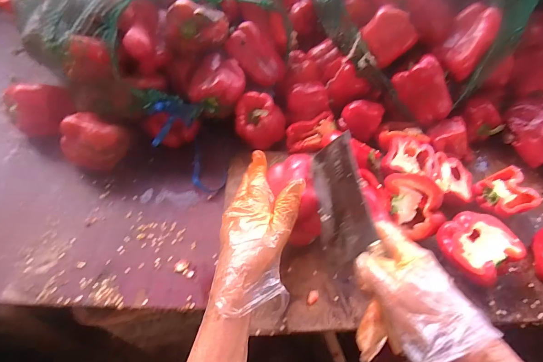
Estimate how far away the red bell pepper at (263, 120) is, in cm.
56.5
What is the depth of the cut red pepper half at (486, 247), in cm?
46.0
